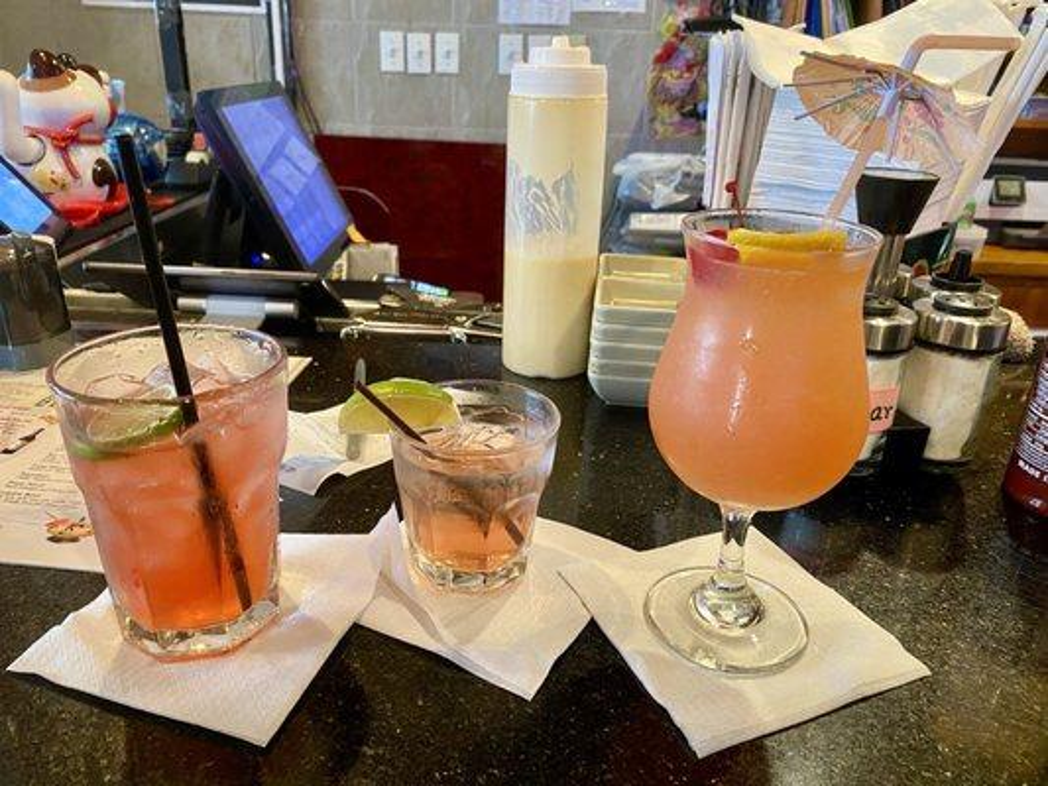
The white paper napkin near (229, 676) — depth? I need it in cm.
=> Somewhere near 52.1cm.
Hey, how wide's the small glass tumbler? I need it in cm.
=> Something like 7.0cm.
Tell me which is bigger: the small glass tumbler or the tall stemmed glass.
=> the tall stemmed glass
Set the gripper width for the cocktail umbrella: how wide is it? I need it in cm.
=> Looks like 9.2cm.
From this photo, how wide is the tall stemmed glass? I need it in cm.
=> About 9.6cm, judging by the image.
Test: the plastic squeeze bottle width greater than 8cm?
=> No
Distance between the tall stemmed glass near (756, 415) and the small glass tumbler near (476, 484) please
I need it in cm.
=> Approximately 13.0cm.
